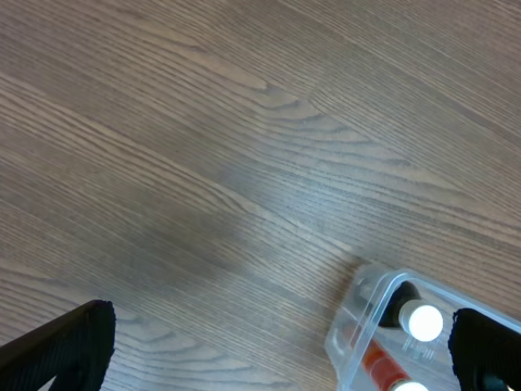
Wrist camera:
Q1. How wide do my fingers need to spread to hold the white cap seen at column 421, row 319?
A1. About 35 millimeters, judging by the image.

